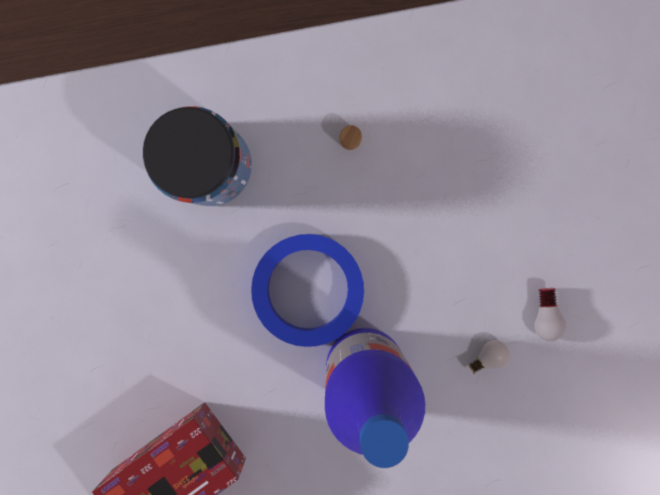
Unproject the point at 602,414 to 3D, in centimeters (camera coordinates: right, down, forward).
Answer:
(26.4, 16.2, 83.8)

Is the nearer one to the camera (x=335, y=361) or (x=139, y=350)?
(x=335, y=361)

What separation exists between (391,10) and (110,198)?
1066mm

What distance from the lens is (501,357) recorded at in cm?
81.1

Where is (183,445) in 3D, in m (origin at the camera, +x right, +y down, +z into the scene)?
(-0.129, 0.175, 0.765)

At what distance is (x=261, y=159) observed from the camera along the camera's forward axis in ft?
2.734

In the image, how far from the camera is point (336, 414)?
632mm

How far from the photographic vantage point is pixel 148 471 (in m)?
0.766

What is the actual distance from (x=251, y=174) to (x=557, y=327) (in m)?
0.323

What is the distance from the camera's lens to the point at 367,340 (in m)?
0.742

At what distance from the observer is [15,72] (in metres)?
1.752

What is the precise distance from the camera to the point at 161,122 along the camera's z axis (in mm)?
698

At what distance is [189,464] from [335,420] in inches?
7.66

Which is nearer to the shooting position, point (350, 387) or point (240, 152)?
point (350, 387)

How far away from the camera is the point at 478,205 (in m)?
0.834

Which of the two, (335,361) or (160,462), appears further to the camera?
(160,462)

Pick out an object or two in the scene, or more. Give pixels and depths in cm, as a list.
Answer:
- box [180, 461]: 76.5 cm
- cylinder [351, 137]: 80.4 cm

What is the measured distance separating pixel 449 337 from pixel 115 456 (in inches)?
13.49
